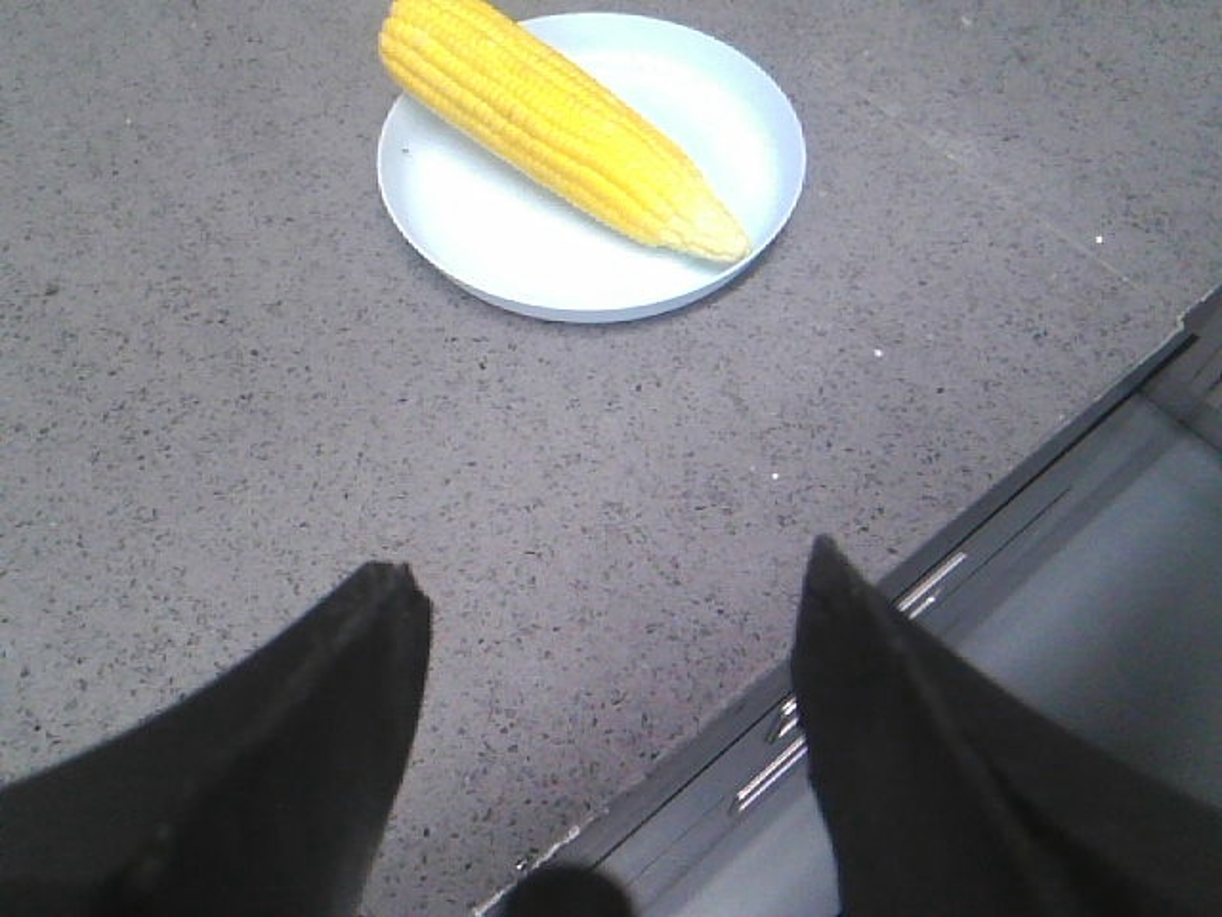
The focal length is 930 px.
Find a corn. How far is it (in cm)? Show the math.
Position in the image: (461, 56)
Edge pixels: (535, 180), (601, 84)
Apparent size = √((601 − 535)² + (180 − 84)²) = 116 px
Actual size ≈ 4.6 cm
Depth = focal length × actual size ÷ apparent size = 930 × 4.6 ÷ 116 = 36.9 cm
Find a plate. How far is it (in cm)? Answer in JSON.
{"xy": [493, 230], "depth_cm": 39.8}
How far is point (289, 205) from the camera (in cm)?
41.3
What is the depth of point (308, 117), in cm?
44.5
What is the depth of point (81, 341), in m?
0.37
